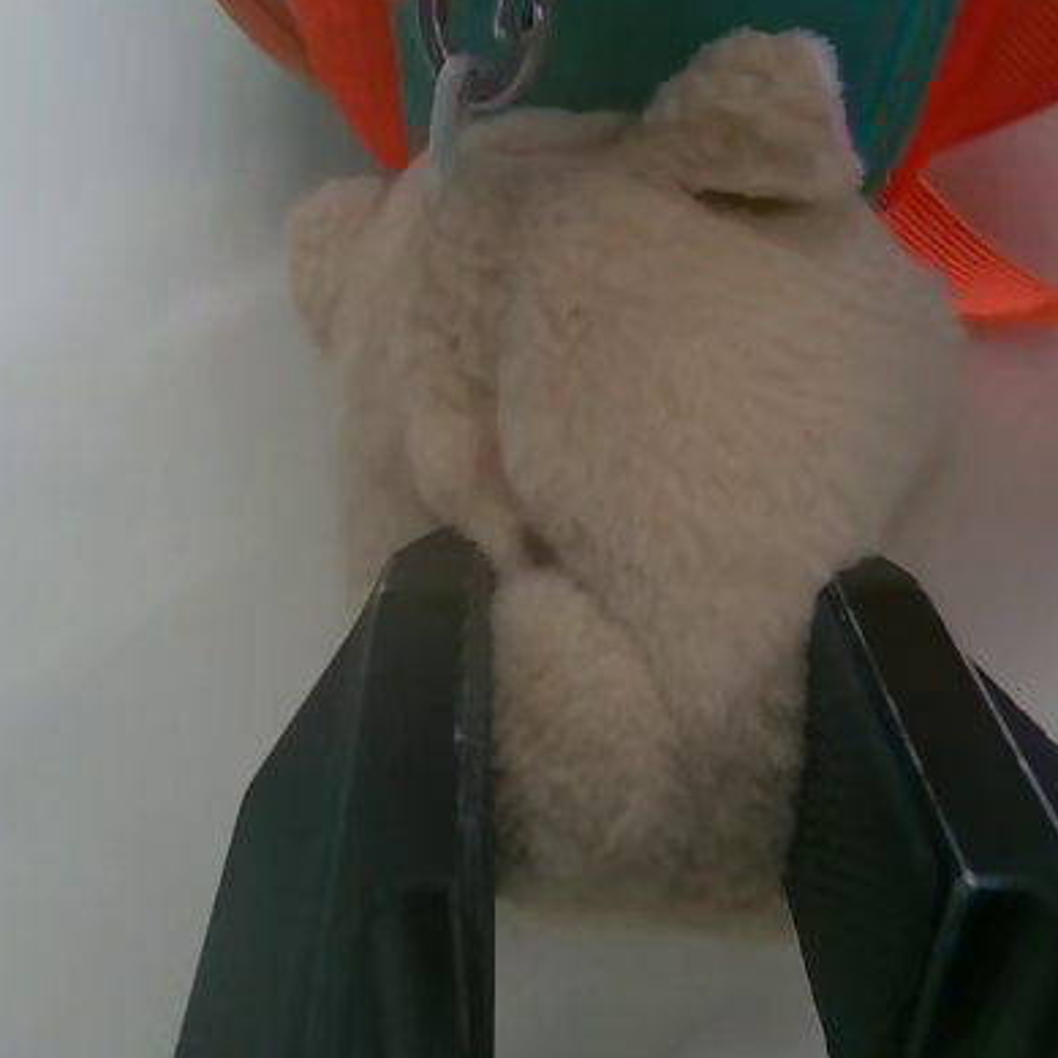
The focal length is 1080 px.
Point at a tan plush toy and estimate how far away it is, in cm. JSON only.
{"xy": [645, 529], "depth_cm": 8.1}
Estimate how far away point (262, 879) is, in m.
0.06
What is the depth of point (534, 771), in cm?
7.6
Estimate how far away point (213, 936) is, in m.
0.06
